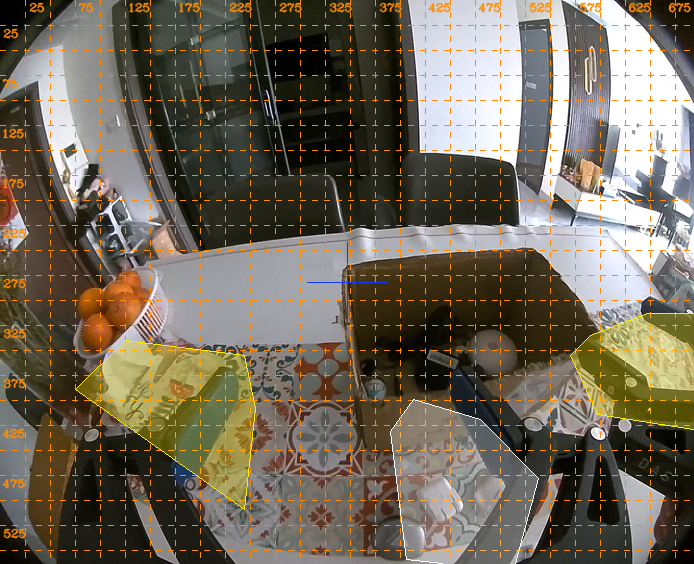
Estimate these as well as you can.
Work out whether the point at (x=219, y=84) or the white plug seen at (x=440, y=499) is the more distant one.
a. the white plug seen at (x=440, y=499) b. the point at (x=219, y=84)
b. the point at (x=219, y=84)
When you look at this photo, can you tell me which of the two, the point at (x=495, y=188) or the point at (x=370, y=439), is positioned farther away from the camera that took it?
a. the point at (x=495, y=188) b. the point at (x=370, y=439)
a. the point at (x=495, y=188)
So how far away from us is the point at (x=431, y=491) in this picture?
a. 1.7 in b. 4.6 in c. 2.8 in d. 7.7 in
d. 7.7 in
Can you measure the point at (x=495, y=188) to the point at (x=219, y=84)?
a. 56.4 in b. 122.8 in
a. 56.4 in
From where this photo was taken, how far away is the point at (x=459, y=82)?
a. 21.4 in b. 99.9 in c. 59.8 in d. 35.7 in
d. 35.7 in
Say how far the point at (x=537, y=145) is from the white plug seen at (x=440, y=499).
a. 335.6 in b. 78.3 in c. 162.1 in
c. 162.1 in
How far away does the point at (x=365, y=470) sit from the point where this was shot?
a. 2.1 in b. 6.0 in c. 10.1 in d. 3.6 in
c. 10.1 in
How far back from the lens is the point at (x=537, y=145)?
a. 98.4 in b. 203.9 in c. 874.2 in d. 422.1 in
a. 98.4 in
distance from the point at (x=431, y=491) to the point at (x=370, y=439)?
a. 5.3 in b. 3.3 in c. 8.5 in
b. 3.3 in
